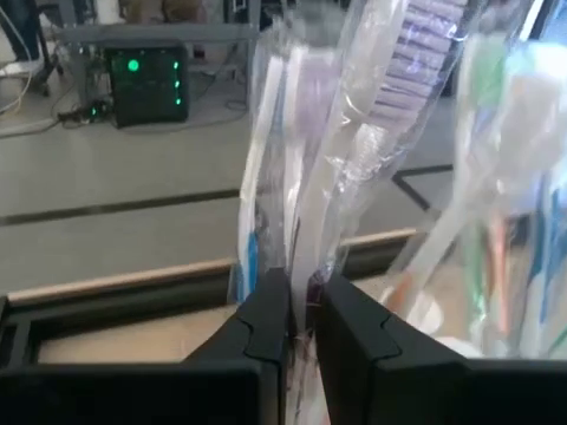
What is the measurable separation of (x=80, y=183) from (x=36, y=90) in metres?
1.708

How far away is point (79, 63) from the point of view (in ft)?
8.865

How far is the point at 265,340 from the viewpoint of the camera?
0.211ft

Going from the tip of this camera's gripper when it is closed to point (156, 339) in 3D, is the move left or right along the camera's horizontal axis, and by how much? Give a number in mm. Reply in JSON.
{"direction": "left", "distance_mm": 81}

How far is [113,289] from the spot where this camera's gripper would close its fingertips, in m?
0.171

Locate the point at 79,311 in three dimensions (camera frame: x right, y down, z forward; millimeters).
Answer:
(-120, 58, 218)

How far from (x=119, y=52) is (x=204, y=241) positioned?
1.562 metres

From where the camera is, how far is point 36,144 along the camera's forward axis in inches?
91.77

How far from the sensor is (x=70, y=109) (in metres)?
2.806

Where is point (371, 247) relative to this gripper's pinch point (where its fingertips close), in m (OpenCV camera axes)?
(0.061, 0.006, 0.183)

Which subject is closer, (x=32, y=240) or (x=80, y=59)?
(x=32, y=240)

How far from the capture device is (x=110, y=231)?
5.572ft

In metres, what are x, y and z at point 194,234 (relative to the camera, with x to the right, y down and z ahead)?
(-0.409, 0.100, 1.733)

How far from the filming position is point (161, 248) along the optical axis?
5.369 ft

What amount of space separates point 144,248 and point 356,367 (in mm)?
1685

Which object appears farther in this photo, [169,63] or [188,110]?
[188,110]

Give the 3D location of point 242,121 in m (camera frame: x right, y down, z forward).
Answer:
(-0.312, -0.691, 2.887)

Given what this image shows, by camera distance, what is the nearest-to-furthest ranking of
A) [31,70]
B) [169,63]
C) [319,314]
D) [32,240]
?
[319,314], [32,240], [169,63], [31,70]

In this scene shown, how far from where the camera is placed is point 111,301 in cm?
22.7

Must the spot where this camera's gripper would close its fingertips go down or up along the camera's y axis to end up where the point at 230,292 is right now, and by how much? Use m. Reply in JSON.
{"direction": "down", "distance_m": 0.031}

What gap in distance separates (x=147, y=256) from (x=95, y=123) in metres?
1.544

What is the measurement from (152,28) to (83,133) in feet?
2.827

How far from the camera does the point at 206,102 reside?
3.160 meters

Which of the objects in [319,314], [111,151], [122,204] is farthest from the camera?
[111,151]

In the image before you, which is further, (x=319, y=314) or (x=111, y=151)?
(x=111, y=151)

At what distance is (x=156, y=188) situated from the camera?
2032mm

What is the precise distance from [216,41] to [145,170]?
4.152 feet
